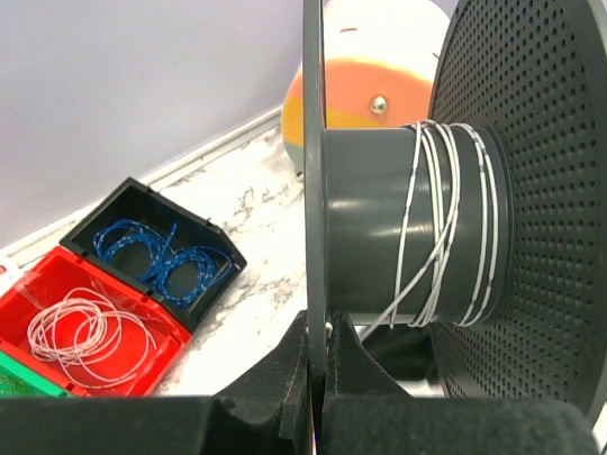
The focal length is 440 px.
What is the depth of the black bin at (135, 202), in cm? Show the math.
Actual span ≈ 18.4 cm
Edges: (96, 207), (223, 292)
Apparent span = √((223 − 96)² + (292 − 207)²) = 153 px
Depth = focal length × actual span ÷ apparent span = 440 × 18.4 ÷ 153 = 52.9 cm
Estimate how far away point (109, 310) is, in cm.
55.1
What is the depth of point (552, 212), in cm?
12.7
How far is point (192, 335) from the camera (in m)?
0.566
